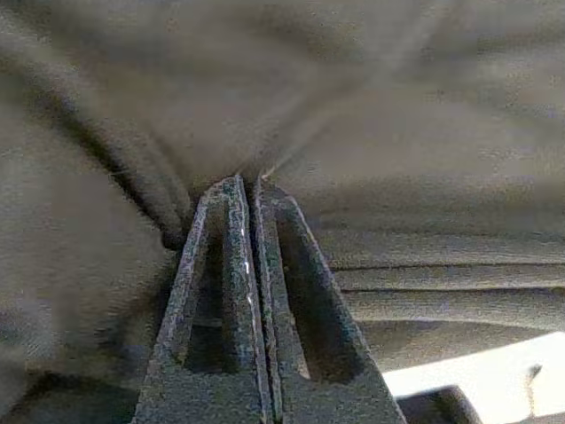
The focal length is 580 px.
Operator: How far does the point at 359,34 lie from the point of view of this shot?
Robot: About 5.3 in.
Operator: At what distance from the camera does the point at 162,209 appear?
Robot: About 4.8 in.
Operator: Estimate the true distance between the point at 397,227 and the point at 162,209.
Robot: About 2.5 in.
